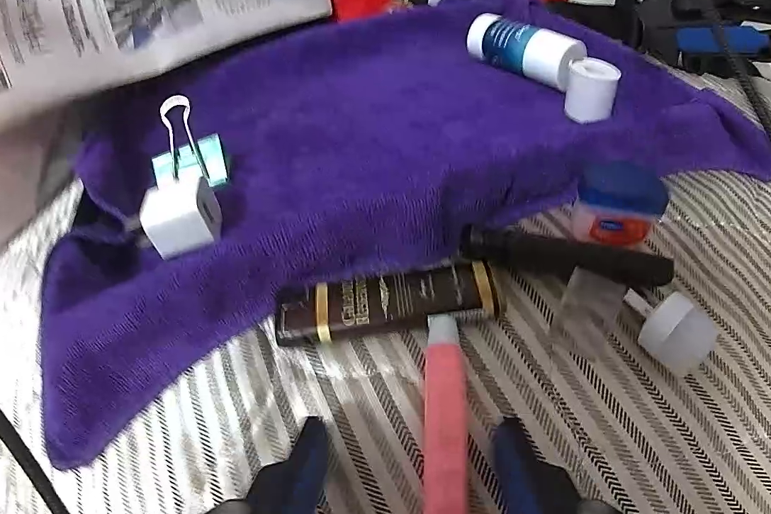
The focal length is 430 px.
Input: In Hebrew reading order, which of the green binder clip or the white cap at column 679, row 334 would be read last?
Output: the green binder clip
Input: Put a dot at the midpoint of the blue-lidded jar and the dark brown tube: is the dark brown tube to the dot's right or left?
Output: left
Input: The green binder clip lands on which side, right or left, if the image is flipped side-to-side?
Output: right
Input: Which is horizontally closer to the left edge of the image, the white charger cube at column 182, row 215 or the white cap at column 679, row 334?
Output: the white charger cube
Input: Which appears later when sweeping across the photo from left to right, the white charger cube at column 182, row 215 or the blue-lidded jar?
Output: the blue-lidded jar
